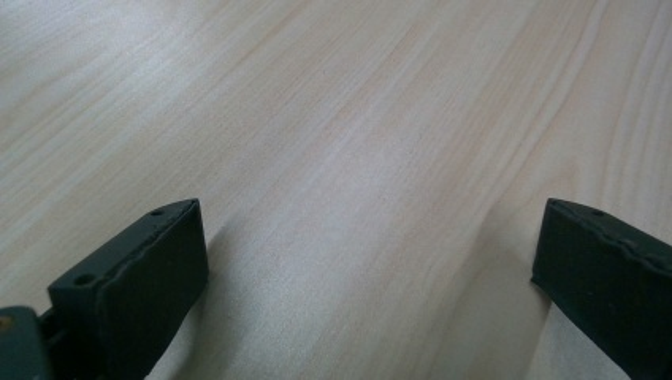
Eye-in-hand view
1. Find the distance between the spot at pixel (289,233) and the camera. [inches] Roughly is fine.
Close to 4 in.
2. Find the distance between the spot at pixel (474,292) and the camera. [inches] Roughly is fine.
Close to 4 in.
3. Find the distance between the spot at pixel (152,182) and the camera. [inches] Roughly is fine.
Close to 4 in.
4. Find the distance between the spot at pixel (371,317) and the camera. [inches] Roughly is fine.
Close to 4 in.
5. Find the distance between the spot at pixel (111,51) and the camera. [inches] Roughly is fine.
Close to 6 in.
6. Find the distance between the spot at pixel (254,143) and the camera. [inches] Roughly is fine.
Close to 5 in.
